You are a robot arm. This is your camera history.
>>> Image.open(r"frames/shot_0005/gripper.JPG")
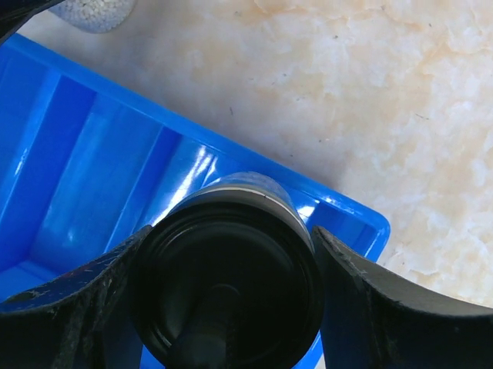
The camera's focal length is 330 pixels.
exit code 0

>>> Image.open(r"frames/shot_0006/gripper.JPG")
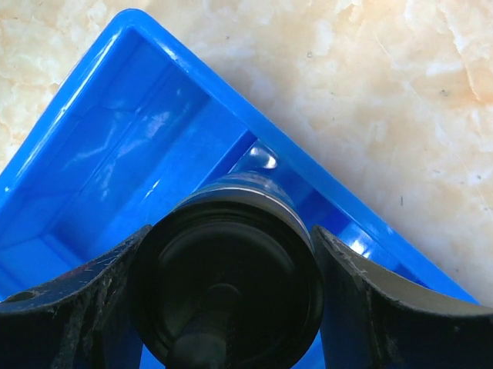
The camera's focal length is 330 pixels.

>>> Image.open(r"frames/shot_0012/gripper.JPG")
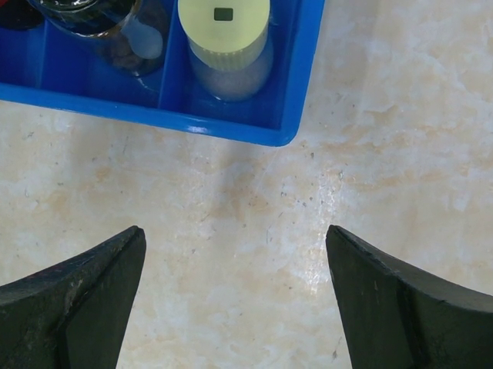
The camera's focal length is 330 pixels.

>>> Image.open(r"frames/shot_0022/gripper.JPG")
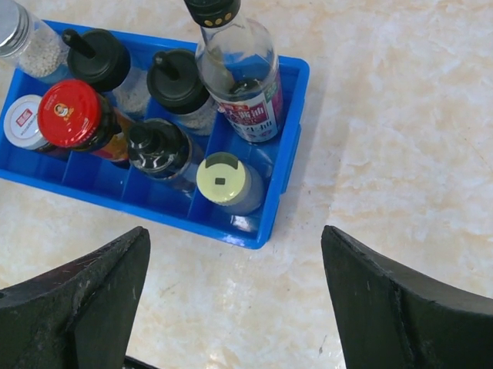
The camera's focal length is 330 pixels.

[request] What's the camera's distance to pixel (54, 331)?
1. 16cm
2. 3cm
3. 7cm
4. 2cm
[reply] 3
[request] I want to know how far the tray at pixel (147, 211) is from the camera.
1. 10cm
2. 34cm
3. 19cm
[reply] 2
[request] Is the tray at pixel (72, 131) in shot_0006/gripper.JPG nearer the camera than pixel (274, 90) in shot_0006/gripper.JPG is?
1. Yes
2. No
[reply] 1
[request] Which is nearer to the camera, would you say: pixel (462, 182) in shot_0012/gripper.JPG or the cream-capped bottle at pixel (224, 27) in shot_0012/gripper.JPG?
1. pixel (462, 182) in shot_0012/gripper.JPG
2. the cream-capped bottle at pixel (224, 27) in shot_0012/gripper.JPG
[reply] 2
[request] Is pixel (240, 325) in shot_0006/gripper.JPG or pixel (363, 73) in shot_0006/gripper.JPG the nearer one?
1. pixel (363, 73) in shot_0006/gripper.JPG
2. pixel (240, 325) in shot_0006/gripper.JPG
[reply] 2
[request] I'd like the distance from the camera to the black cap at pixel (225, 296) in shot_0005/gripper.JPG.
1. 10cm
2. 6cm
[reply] 1
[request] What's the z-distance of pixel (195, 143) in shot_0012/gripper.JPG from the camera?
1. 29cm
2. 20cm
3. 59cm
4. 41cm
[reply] 1
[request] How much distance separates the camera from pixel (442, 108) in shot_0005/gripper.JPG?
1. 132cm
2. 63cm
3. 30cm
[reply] 3
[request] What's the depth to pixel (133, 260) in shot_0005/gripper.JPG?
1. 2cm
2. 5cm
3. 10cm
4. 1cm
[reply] 3
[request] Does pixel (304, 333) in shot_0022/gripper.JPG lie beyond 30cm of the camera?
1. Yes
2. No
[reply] 1
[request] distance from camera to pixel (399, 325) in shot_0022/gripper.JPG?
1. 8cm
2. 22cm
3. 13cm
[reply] 1
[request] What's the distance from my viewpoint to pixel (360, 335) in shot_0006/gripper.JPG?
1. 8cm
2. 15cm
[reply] 1
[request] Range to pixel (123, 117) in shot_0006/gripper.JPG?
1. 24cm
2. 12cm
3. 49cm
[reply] 1
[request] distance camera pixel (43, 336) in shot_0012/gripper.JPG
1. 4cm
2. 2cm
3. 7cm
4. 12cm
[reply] 3
